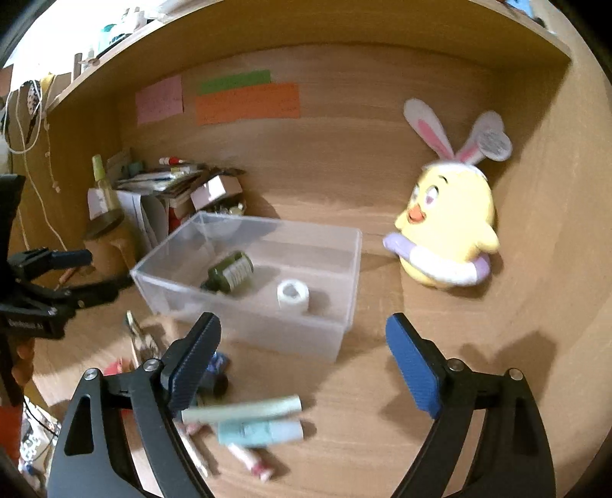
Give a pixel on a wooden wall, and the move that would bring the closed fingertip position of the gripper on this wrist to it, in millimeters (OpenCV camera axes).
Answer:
[344,161], offset (72, -194, 245)

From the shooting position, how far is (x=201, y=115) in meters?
0.371

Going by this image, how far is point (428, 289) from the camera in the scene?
31.3 cm

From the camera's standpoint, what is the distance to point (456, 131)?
287mm

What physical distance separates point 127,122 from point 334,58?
0.493 m

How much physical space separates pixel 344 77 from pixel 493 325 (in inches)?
16.86

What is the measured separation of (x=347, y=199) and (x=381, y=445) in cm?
37.6

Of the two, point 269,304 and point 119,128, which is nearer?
point 269,304

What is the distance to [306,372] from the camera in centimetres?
22.3

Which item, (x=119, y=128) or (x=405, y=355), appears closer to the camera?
(x=405, y=355)

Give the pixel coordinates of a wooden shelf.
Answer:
(115, 58)

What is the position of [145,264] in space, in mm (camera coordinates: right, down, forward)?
(-199, 13, 254)

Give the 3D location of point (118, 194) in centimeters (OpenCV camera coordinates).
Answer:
(-33.3, -11.0, 32.4)

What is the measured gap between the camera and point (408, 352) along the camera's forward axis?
8.2 cm

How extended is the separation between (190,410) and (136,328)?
0.144 meters

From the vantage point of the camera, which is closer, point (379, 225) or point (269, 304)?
point (269, 304)

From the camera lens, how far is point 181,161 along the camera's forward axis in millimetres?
412

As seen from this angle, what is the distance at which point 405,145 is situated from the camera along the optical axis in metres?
0.332

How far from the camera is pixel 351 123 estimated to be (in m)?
0.334
